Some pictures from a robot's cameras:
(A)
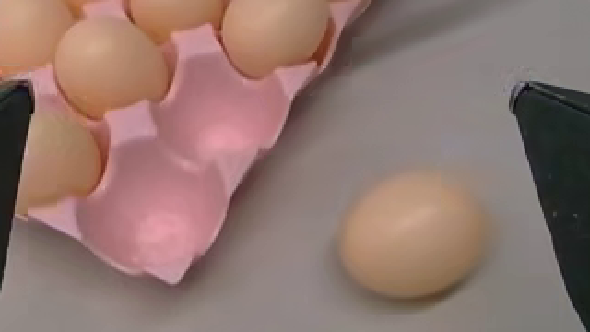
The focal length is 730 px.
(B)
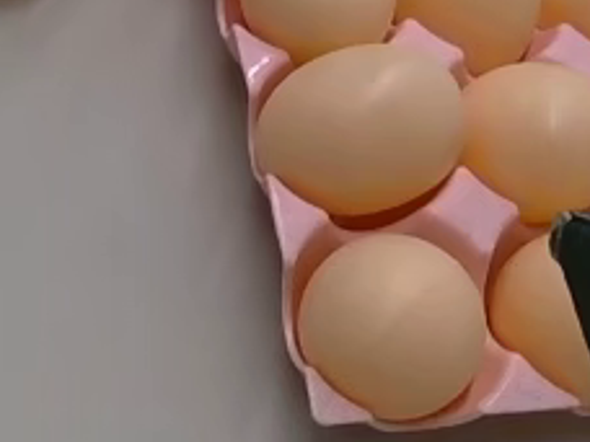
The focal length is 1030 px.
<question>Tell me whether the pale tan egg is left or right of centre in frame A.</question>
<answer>Right</answer>
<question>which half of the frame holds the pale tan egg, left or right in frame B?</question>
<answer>Right</answer>
